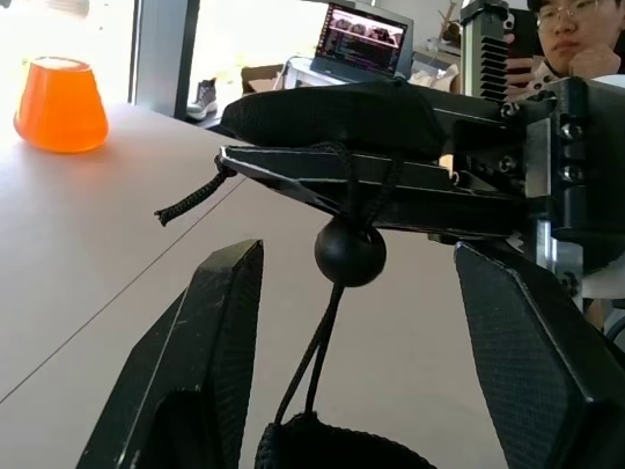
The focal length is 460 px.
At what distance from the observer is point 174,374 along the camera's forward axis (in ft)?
0.202

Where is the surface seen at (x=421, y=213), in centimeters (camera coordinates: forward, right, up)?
(11.7, 2.8, 0.5)

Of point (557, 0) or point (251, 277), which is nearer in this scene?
point (251, 277)

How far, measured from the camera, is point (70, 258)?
0.387m

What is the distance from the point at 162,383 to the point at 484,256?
0.204ft

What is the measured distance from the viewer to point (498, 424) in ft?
0.262

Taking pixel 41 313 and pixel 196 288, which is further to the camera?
pixel 41 313

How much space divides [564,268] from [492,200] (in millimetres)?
24

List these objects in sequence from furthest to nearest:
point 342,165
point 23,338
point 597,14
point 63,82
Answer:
point 597,14 > point 63,82 > point 23,338 > point 342,165

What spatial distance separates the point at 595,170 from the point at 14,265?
1.307 ft

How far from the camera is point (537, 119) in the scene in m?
0.124

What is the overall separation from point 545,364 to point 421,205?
0.190 ft

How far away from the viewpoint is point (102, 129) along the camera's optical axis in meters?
0.562

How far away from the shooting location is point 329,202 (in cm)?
11.2

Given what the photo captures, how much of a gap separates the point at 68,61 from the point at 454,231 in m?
0.569

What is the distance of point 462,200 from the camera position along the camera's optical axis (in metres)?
0.119

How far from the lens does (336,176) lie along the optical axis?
0.362 ft

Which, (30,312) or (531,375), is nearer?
(531,375)

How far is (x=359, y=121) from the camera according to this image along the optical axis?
0.112 m

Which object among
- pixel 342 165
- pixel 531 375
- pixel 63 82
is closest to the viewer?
pixel 531 375

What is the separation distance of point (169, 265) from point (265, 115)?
329mm

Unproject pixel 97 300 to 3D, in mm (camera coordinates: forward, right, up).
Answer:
(355, -167, -51)

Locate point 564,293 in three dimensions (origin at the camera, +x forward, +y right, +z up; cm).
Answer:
(7.3, 4.0, -0.9)
